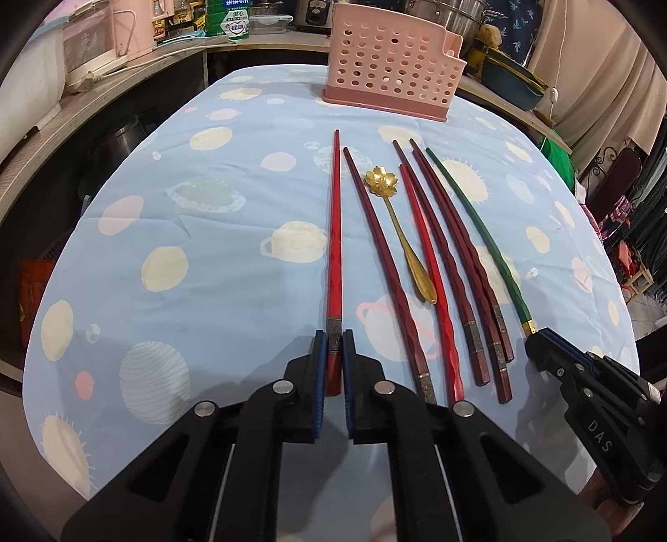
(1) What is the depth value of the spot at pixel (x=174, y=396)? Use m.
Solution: 0.099 m
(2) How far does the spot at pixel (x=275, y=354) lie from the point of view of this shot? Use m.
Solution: 0.121 m
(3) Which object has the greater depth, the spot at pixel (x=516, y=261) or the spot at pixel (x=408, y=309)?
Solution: the spot at pixel (x=516, y=261)
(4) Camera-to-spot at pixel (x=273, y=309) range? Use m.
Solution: 0.133 m
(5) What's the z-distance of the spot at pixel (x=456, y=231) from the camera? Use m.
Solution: 0.179 m
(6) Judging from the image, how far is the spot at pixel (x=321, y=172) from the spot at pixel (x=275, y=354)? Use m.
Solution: 0.145 m
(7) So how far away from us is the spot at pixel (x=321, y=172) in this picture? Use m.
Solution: 0.198 m
